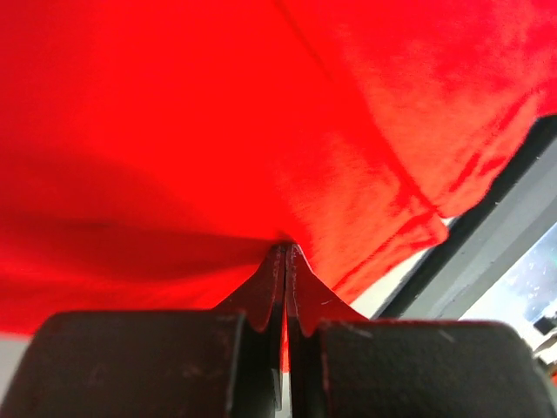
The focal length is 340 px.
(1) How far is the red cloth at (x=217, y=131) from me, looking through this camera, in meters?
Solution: around 0.113 m
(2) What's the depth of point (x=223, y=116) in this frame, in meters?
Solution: around 0.111 m
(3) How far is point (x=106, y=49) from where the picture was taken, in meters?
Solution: around 0.088 m
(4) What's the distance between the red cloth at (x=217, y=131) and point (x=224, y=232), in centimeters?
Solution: around 4.3 cm
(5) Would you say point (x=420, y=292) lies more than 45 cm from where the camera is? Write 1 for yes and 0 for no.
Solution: 0
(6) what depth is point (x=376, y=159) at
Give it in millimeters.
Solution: around 152 mm
